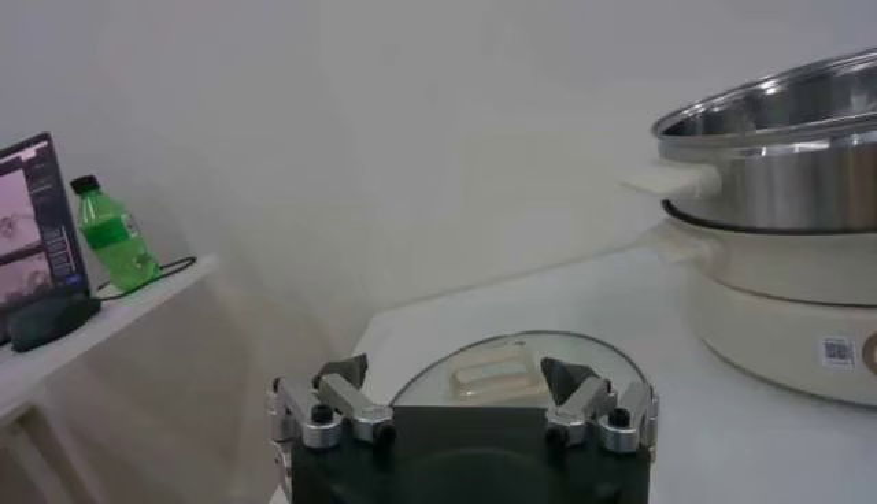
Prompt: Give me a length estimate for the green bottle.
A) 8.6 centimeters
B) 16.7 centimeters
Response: B)

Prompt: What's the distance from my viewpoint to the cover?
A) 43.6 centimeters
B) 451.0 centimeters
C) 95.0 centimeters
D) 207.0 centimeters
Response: A)

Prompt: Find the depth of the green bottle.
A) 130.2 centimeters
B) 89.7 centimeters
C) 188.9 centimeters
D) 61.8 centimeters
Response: D)

